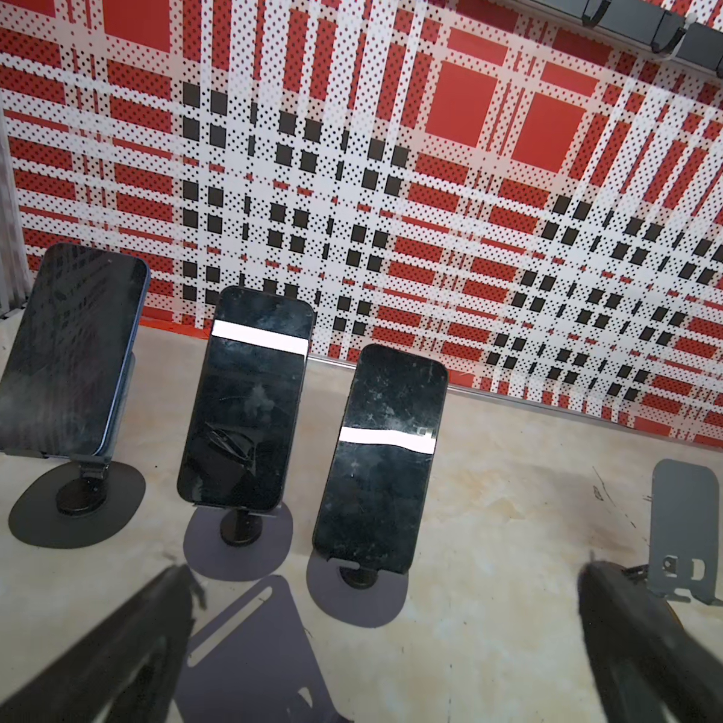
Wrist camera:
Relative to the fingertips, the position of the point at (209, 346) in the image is higher.
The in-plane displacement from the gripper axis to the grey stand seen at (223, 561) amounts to 12 centimetres left and 18 centimetres down.
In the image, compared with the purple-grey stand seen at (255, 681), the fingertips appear higher.
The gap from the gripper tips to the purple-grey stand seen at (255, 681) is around 13 centimetres.
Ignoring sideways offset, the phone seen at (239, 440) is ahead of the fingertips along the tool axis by 17 centimetres.
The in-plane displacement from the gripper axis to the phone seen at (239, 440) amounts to 10 centimetres left and 9 centimetres down.
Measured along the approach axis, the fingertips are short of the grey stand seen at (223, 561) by 15 centimetres.
